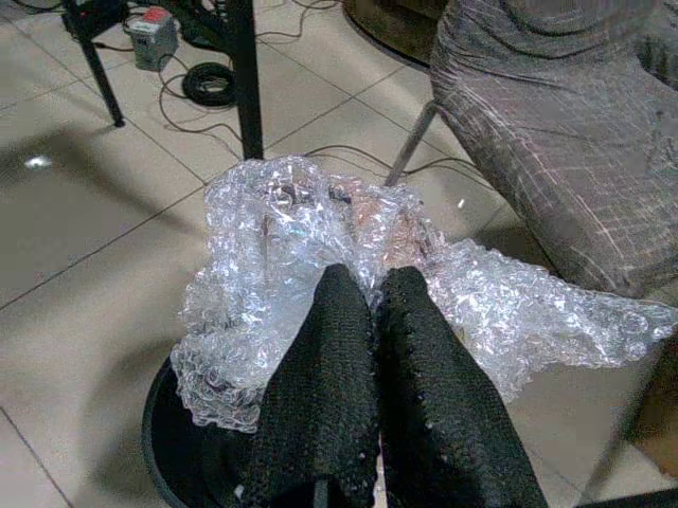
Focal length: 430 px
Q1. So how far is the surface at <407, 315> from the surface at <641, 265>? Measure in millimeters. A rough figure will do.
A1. about 510 millimeters

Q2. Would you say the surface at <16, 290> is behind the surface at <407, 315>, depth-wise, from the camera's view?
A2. yes

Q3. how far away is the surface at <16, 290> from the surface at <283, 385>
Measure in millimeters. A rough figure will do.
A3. about 953 millimeters

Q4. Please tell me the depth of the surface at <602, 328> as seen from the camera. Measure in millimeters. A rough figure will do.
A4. about 111 millimeters

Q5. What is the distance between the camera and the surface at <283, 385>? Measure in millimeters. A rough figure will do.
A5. about 65 millimeters

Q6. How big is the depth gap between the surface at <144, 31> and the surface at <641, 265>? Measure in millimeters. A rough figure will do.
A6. about 671 millimeters

